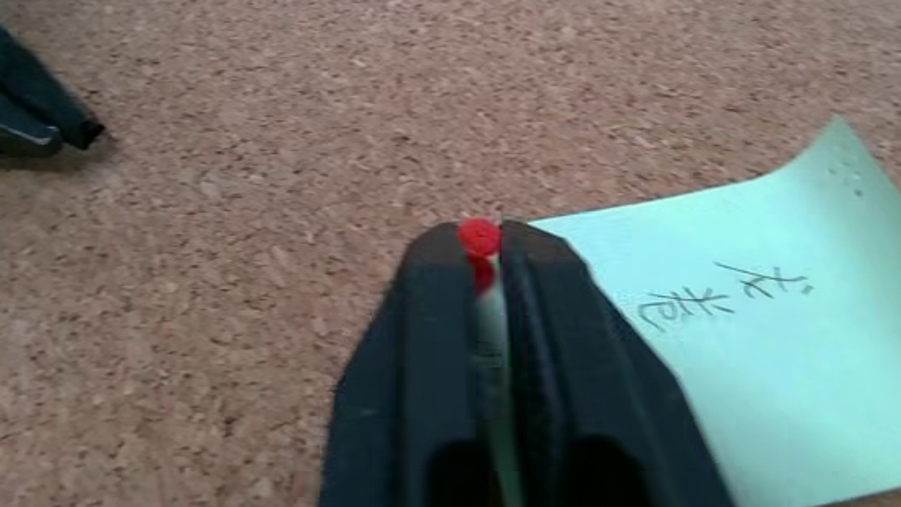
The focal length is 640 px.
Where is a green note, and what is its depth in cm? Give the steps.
Pixel: (765, 363)
Opposite edges: (722, 186), (829, 502)
Span in pixels = sqrt((829 - 722)^2 + (502 - 186)^2) = 334 px
Real span: about 5.2 cm
Distance = focal length * real span / span in pixels = 640 * 5.2 / 334 = 10.0 cm
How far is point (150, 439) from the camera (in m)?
0.09
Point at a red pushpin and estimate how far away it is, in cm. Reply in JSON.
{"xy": [474, 239], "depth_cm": 9.4}
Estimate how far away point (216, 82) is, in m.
0.13
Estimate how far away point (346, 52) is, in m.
0.14
